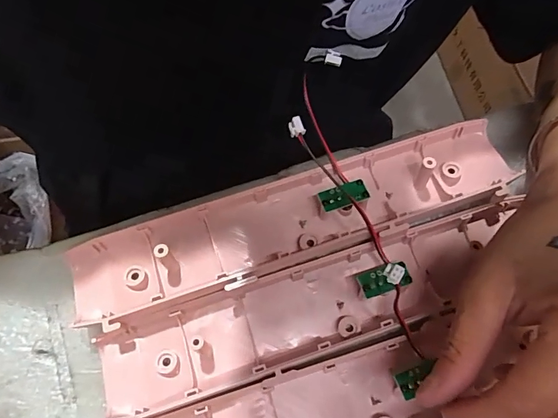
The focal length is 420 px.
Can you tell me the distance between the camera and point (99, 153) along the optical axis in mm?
375

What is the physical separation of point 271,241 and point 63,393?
14.7 centimetres

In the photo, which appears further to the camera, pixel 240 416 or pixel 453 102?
pixel 453 102

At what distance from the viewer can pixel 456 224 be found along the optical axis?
0.262 metres

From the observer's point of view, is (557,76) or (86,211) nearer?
(557,76)

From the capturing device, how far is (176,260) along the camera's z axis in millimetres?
256

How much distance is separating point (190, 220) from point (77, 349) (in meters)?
0.098

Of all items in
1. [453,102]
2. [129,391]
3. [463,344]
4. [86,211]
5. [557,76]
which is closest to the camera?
[463,344]

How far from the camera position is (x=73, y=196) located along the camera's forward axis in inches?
14.65

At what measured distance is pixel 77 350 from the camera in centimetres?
24.5

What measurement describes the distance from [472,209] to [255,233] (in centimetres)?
13.6

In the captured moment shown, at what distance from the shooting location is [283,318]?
0.824ft

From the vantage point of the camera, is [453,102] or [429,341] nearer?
[429,341]

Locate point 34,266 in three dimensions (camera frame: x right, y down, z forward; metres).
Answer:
(-0.148, 0.035, 0.258)

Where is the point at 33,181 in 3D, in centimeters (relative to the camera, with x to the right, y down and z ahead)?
(-42.4, -4.7, 73.9)

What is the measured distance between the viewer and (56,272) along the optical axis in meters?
0.255

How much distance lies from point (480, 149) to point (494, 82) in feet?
2.941

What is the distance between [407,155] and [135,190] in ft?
0.767

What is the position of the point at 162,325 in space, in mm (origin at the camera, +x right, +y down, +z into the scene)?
(-68, 69, 247)

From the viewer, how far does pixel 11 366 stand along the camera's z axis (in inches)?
9.48

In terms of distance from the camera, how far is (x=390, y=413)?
9.16 inches

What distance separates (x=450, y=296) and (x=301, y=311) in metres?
0.087

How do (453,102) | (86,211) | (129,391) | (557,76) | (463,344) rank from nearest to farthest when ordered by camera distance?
(463,344)
(129,391)
(557,76)
(86,211)
(453,102)
